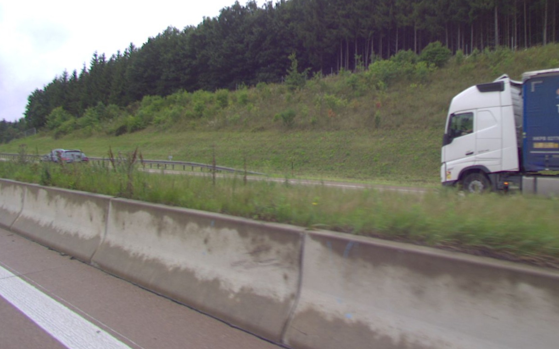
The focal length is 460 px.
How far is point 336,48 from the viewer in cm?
6900

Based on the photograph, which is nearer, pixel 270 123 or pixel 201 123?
pixel 270 123

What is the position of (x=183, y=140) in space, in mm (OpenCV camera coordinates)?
(-11880, -4290, 58784)

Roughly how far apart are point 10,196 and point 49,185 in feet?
5.31

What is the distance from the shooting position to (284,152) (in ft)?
134

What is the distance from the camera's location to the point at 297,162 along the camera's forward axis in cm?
3725

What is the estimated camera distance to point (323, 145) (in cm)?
3864

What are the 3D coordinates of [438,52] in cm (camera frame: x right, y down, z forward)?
(1687, -1257, 4661)

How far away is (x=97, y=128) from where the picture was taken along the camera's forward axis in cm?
8033

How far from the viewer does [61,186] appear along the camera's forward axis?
7.84 metres

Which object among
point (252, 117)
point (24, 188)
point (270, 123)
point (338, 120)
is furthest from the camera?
point (252, 117)

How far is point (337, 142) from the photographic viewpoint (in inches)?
1514

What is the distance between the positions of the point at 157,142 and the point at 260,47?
24.2 meters

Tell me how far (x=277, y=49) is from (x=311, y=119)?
103ft

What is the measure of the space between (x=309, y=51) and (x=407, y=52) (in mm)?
22379

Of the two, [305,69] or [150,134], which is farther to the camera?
[305,69]

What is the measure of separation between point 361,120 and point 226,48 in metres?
45.1

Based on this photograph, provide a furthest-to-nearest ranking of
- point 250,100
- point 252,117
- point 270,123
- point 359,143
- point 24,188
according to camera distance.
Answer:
point 250,100 → point 252,117 → point 270,123 → point 359,143 → point 24,188

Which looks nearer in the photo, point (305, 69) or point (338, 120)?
point (338, 120)

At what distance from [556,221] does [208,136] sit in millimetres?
53678

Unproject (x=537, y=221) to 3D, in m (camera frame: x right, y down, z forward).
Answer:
(1.57, 0.28, 2.69)

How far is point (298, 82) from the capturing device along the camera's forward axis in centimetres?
6083

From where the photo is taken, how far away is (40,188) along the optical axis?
8.15m
